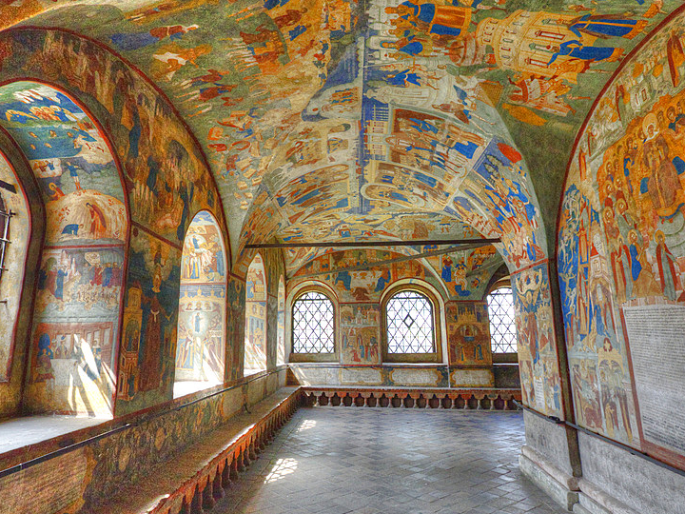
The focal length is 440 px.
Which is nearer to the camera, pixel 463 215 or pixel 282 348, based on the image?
pixel 463 215

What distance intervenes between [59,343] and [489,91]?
663 cm

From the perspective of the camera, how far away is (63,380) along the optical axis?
4953 mm

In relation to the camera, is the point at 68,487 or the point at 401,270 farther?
the point at 401,270

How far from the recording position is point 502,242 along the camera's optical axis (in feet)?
32.2

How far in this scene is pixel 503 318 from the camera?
1833cm

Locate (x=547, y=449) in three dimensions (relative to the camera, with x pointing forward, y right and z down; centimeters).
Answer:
(784, 336, 318)

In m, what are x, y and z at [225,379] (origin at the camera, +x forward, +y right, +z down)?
(9.37, -2.52, 2.59)

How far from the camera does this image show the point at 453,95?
6.96 meters

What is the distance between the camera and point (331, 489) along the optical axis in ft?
23.4

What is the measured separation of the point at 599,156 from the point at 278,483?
22.3 feet

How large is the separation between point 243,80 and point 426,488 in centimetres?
693

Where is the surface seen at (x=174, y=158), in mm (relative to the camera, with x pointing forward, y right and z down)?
(6685, -2656, -1555)

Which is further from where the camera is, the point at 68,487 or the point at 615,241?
the point at 615,241

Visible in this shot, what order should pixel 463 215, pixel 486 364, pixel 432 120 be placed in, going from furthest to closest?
pixel 486 364 > pixel 463 215 > pixel 432 120

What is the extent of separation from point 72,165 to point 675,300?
669cm

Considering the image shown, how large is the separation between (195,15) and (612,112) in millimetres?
5126

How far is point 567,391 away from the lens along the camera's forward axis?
731 cm

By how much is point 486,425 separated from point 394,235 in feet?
21.0

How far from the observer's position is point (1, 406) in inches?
181

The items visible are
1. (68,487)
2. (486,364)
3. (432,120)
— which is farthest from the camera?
(486,364)

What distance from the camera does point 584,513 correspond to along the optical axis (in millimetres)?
6392

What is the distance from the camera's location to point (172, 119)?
6586 mm
